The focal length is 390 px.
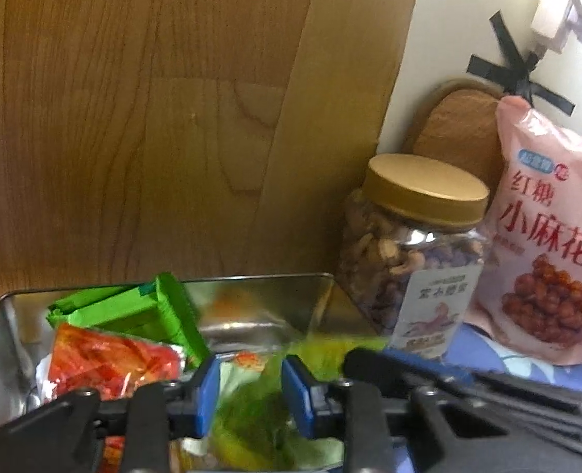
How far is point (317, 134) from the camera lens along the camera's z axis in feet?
0.87

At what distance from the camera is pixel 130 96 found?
0.20 metres

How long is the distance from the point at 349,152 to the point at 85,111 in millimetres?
185

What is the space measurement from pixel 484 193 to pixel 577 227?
0.13m

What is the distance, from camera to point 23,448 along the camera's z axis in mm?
53

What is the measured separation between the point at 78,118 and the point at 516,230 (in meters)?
0.35

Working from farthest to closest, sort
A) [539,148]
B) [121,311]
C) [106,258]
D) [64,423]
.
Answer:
[539,148], [106,258], [121,311], [64,423]

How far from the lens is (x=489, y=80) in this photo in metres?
0.30

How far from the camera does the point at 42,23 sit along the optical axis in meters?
0.15

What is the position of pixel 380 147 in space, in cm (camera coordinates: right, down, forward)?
(7.0, -7.0, 29.3)

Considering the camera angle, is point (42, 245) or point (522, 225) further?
point (522, 225)

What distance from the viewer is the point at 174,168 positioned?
236mm

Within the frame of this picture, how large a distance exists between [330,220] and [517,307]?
0.20 metres

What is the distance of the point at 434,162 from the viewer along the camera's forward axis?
277 mm

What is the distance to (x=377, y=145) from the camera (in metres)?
0.29

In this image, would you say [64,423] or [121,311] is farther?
[121,311]

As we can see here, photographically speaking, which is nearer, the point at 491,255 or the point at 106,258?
the point at 106,258

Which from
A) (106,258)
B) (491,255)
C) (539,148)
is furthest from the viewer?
(491,255)

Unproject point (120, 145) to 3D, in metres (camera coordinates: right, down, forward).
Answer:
(-0.100, -0.057, 0.211)

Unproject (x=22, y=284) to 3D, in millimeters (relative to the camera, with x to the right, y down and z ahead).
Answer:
(-191, 30, 227)

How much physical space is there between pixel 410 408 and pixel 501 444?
3.0 centimetres

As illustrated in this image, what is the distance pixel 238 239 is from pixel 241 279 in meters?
0.07

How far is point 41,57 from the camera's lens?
6.25 inches
